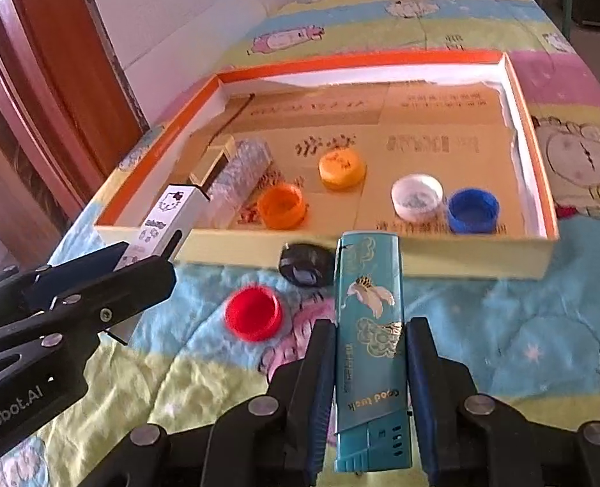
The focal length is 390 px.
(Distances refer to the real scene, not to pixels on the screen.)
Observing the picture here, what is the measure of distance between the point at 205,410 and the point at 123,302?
3.14 inches

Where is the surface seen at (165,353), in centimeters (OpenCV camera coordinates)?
(-8.0, 6.3, 21.5)

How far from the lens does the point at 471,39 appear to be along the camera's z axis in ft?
1.289

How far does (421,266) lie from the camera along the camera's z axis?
0.194 m

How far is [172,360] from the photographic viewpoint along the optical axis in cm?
21.0

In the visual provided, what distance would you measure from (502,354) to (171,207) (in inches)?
6.59

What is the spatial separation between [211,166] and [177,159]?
7.5 cm

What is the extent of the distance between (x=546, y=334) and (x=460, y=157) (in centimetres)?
13.8

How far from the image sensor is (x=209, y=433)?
2.90 inches

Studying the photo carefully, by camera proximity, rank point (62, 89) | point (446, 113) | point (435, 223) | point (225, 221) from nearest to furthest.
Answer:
point (435, 223), point (225, 221), point (446, 113), point (62, 89)

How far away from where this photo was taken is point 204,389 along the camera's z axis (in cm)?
19.3

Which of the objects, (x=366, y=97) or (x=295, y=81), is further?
(x=295, y=81)

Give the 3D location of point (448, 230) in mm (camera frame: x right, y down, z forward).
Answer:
(86, -8, 215)

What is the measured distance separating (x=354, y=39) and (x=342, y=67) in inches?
5.74

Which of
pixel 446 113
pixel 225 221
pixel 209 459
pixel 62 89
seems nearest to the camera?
pixel 209 459

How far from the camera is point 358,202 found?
0.814 ft

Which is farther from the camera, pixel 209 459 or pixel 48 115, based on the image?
pixel 48 115

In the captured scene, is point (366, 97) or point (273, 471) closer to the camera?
point (273, 471)

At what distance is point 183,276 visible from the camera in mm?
247

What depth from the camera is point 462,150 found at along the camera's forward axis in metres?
0.252

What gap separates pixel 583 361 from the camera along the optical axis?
5.60 inches

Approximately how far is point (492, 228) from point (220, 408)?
0.572 feet

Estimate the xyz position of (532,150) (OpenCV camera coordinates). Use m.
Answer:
(0.140, -0.057, 0.204)
